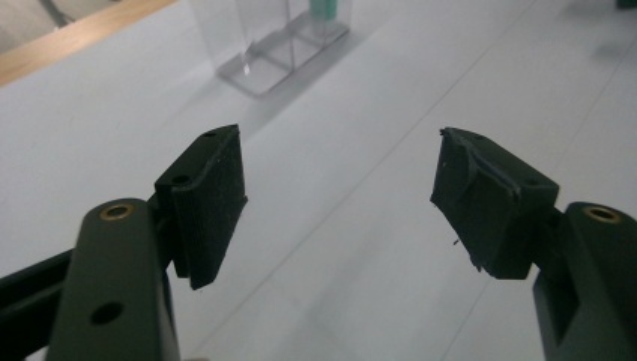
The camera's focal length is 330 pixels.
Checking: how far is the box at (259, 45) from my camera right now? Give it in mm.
235

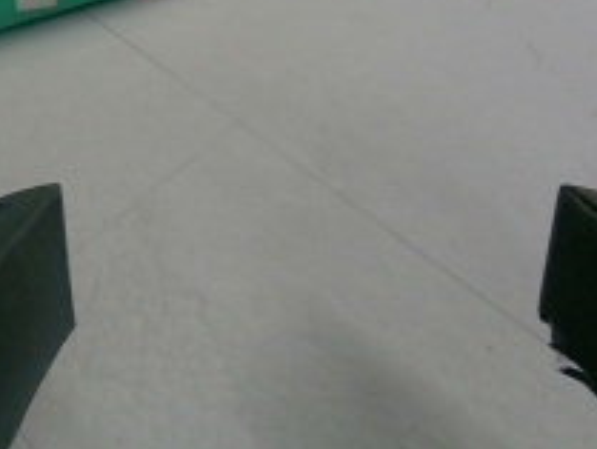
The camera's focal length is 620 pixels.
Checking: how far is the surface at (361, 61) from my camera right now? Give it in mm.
191

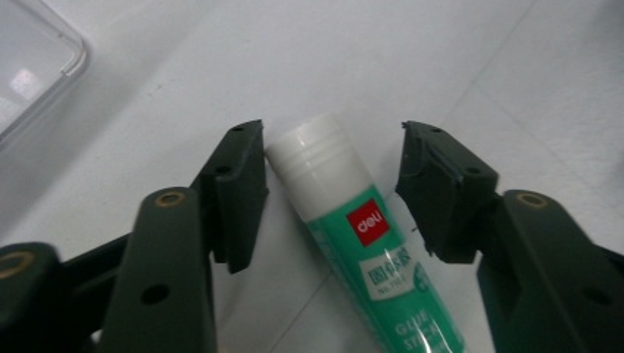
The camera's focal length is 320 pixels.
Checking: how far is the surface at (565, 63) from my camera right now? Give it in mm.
132

